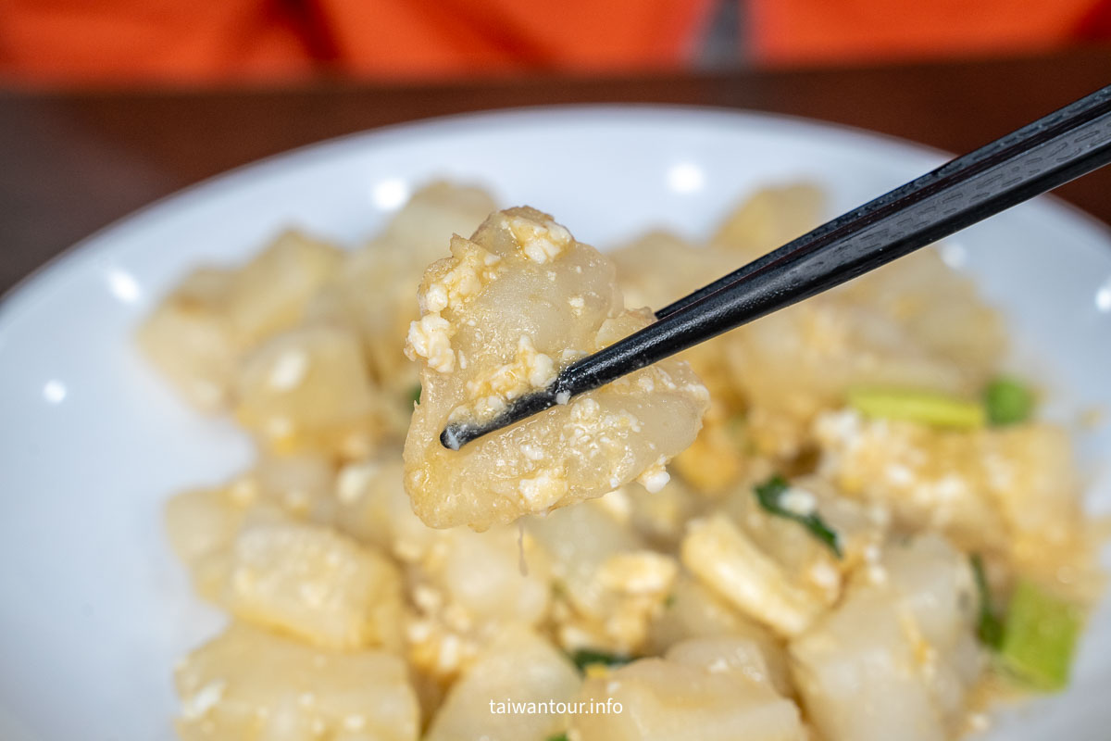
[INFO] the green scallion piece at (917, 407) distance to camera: 189 millimeters
